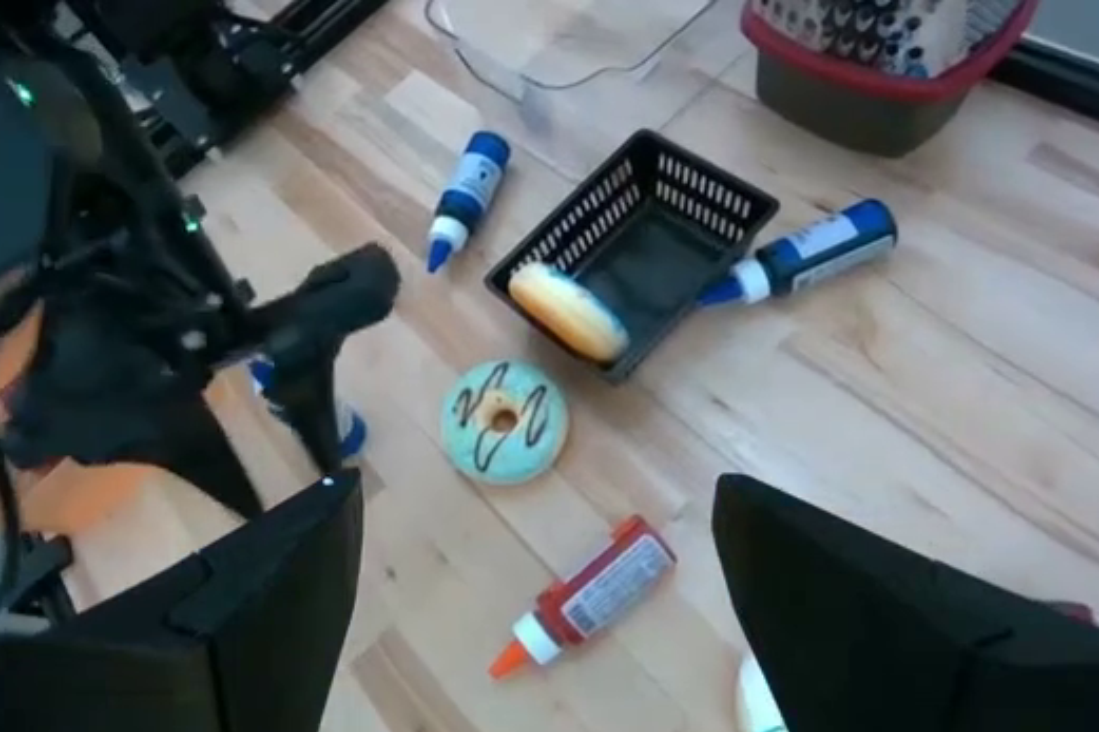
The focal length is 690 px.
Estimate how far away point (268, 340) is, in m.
0.266
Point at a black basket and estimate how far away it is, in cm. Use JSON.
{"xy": [657, 220], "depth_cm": 49.0}
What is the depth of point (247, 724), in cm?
6.6
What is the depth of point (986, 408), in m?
0.381
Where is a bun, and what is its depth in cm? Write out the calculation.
Position in the image: (566, 309)
Edge pixels: (518, 268), (618, 356)
Size in pixels = sqrt((618 - 518)^2 + (356 - 268)^2) = 133 px
Physical size ≈ 8.1 cm
Depth = focal length * physical size / size in pixels = 690 * 8.1 / 133 = 42.0 cm
